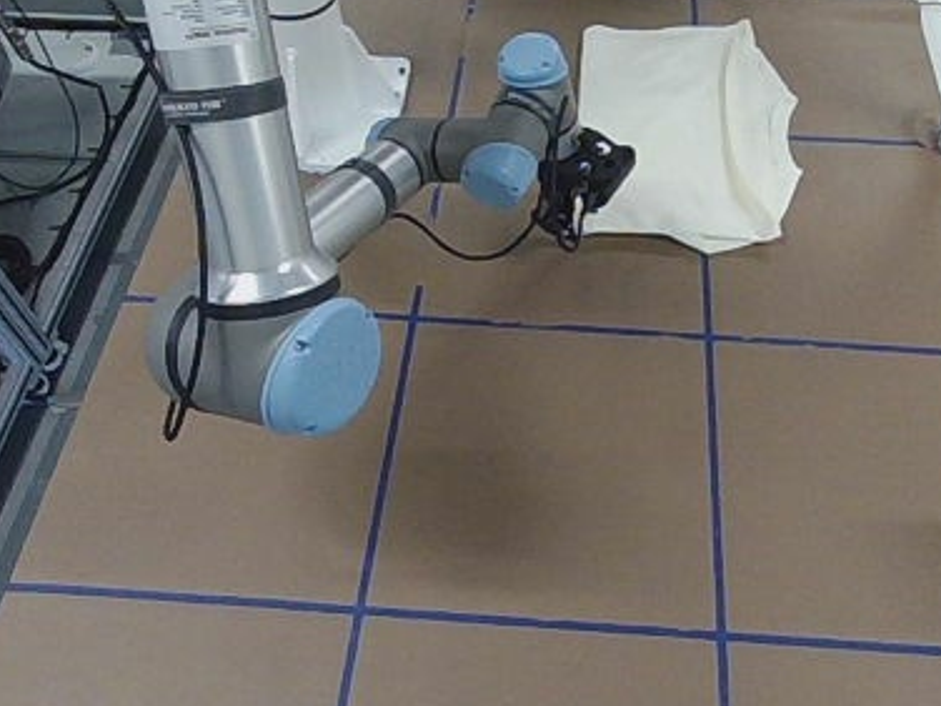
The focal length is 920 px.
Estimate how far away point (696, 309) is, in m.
1.268
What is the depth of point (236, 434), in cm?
115.5
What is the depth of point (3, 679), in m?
0.979
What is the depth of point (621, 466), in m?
1.127
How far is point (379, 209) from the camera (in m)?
1.004
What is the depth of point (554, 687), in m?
0.979
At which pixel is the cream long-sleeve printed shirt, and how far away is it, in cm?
(707, 116), 147.4 cm
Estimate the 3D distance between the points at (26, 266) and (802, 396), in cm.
189.7
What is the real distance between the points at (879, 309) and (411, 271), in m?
0.651
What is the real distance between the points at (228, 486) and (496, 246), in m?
0.497
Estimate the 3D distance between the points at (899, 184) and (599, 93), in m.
0.490
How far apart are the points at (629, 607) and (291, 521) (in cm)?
40.4
